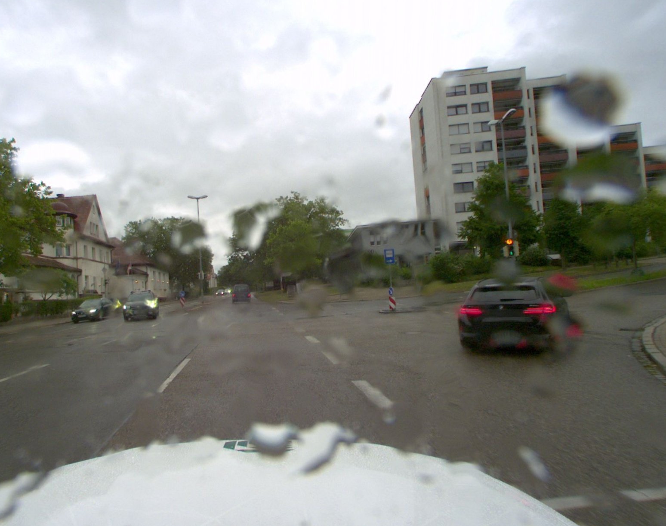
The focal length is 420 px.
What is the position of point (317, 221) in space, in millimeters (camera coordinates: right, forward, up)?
(-3495, 75969, 7330)

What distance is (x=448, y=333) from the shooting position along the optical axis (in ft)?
29.2

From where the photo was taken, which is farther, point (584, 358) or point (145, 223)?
point (145, 223)

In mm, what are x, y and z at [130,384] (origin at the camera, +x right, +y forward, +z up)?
(-3426, 6424, -2022)

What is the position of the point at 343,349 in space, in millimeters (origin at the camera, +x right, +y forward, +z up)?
(143, 10092, -2026)

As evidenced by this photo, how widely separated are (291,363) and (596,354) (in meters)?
5.29

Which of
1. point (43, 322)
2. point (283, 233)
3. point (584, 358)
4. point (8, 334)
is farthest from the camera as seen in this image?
point (283, 233)

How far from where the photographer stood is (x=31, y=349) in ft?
37.2

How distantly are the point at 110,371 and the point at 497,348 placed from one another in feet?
24.3

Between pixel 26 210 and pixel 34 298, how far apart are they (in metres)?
16.1

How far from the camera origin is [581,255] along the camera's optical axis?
54.2m

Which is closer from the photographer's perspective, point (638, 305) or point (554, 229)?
point (638, 305)

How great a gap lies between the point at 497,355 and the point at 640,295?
17.1 meters

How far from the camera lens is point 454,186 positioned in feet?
199

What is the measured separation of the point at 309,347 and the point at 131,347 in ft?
17.0

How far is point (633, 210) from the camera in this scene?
30288 mm

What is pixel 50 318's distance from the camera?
27.1 metres

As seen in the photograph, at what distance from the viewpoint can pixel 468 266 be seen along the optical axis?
48.6m

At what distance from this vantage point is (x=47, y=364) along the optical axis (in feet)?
27.9

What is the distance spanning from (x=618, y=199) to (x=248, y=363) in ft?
100

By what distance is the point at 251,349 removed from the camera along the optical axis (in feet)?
33.5

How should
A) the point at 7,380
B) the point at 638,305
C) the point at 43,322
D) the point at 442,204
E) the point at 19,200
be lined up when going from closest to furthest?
the point at 7,380 < the point at 638,305 < the point at 19,200 < the point at 43,322 < the point at 442,204

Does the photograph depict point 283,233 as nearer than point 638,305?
No
